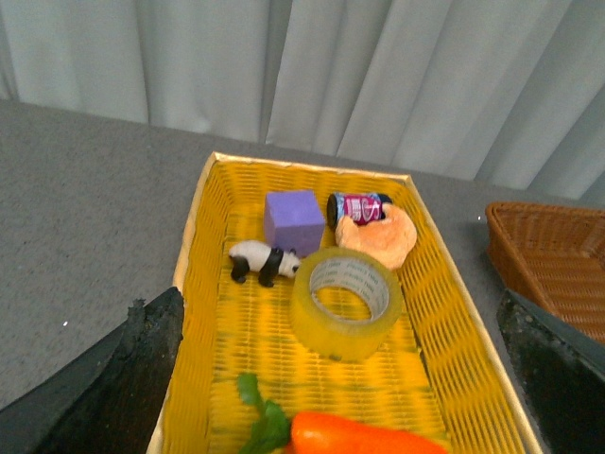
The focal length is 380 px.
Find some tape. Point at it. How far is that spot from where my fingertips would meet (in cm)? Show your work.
Where the fingertips would meet: at (340, 301), depth ≈ 10.2 cm
Tape: at (343, 340), depth ≈ 34.2 cm
Ahead = object depth − fingertip depth = 34.2 − 10.2 = 24.0 cm
Right of the fingertips ≈ 2.8 cm
Down from the fingertips ≈ 7.9 cm
Straight-line distance = √(ahead² + right² + down²) = √(24.0² + 2.8² + 7.9²) = 25.4 cm
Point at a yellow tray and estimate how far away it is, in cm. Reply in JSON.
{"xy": [436, 382], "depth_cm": 36.7}
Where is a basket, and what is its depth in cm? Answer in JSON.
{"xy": [546, 248], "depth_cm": 56.4}
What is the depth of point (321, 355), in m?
0.37
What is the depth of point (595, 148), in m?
0.65
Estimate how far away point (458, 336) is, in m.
0.37
